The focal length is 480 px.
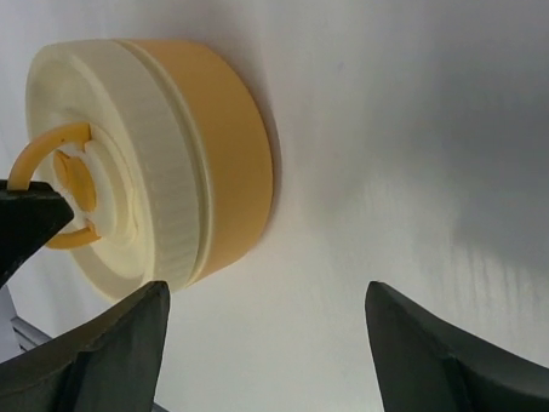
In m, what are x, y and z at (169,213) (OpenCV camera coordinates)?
(-0.039, 0.003, 0.173)

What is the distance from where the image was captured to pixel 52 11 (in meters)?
0.320

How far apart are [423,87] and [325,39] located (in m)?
0.043

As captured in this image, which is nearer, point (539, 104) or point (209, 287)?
point (539, 104)

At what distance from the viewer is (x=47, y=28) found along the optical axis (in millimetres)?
334

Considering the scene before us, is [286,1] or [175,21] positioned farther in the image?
[175,21]

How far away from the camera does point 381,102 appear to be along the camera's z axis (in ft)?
0.545

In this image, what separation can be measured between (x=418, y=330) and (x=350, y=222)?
0.301 ft

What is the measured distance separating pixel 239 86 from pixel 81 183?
0.254 feet

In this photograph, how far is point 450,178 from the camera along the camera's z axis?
0.155m

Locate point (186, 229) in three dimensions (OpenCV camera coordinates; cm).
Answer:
(-3.3, 0.9, 17.9)

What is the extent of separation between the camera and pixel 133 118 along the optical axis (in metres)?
0.168

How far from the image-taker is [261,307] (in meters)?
0.246

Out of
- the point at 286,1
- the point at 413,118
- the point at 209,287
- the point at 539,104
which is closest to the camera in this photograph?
the point at 539,104

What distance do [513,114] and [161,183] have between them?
0.115 metres

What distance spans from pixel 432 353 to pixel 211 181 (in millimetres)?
112

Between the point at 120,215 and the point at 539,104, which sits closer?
the point at 539,104

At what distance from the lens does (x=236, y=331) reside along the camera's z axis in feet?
0.882

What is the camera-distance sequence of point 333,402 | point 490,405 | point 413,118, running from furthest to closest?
point 333,402 > point 413,118 > point 490,405

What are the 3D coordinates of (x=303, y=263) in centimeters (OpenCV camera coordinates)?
(1.3, 2.6, 21.5)

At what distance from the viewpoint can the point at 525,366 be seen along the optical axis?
0.081m

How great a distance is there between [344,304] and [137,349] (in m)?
0.110

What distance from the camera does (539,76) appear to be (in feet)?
0.427
